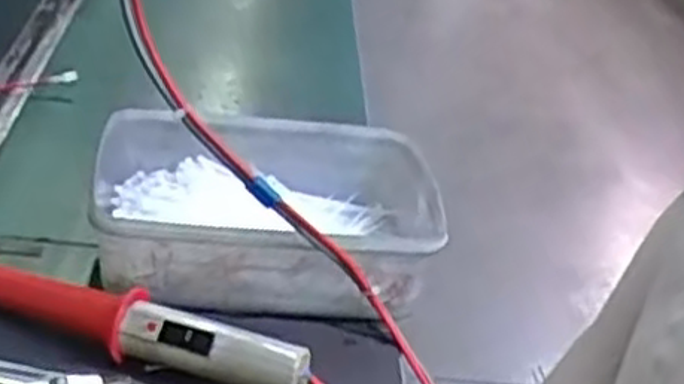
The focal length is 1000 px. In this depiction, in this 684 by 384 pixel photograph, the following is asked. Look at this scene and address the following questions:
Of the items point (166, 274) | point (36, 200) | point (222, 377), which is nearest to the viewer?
point (222, 377)

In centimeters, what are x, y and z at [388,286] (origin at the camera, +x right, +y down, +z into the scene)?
(2.8, 5.8, 62.3)

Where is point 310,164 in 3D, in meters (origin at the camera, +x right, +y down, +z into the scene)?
(-0.023, -0.020, 0.731)

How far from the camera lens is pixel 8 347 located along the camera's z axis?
0.56 meters

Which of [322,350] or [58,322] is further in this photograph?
[322,350]

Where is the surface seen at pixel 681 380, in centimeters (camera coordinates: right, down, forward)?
(8.3, 4.6, 25.4)

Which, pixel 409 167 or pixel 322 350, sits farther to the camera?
pixel 409 167

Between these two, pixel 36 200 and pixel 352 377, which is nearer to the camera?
pixel 352 377

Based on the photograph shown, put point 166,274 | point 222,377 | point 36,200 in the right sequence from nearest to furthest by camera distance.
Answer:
point 222,377 → point 166,274 → point 36,200

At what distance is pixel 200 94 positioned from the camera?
91.5cm

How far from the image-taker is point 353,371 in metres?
0.64

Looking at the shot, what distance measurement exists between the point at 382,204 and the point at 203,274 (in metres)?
0.18

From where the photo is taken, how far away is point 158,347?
0.55 metres

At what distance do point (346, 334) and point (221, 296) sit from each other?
81 millimetres

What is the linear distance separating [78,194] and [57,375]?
21.5 cm

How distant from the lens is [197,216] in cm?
70.6

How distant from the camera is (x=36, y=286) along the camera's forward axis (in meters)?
0.59

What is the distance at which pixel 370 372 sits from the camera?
24.95 inches

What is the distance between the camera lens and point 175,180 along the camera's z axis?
710mm

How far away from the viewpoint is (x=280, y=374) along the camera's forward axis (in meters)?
0.53

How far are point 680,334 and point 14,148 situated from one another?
0.64 m

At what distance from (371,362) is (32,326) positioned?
0.683ft

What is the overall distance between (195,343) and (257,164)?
210mm
